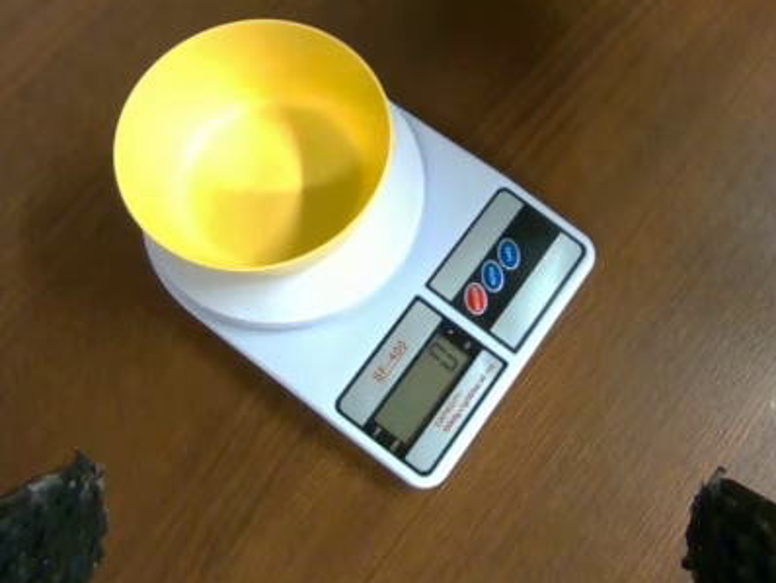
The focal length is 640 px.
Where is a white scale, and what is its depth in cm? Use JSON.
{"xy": [394, 332], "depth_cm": 30.9}
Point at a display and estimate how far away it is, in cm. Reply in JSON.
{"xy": [437, 367], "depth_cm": 30.8}
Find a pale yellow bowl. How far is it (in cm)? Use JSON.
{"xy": [256, 117], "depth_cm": 31.9}
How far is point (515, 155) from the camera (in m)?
0.36
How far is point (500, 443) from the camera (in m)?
0.32
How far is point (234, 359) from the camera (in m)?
0.33
